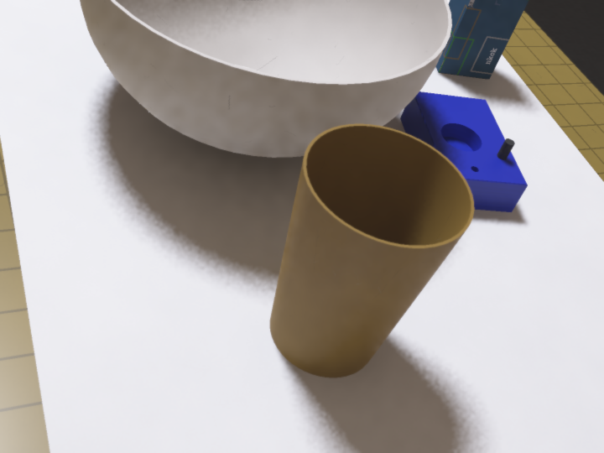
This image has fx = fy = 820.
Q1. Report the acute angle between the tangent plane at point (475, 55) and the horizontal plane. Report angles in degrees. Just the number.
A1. 90

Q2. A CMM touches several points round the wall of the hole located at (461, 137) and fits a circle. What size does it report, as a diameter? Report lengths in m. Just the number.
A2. 0.02

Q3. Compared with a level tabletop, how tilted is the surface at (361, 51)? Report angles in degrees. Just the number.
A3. 51

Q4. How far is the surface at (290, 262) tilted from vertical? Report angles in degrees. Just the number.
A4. 6

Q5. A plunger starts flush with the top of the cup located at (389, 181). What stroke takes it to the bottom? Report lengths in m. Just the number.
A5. 0.08

